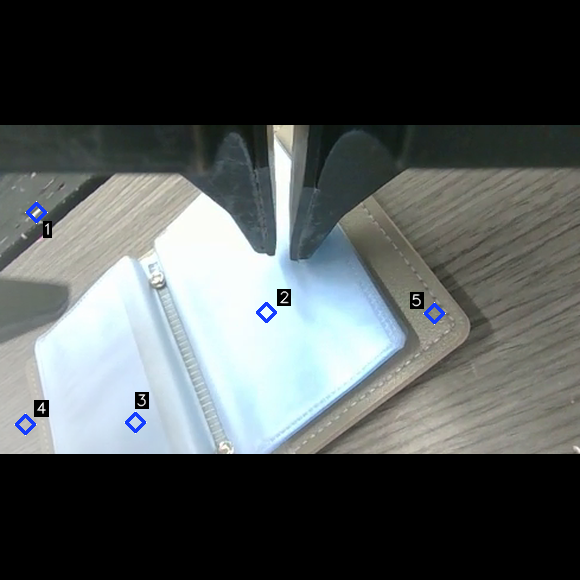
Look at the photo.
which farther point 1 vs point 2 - point 1
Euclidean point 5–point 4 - 18.5 cm
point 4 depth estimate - 22.1 cm
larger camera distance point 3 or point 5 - point 3
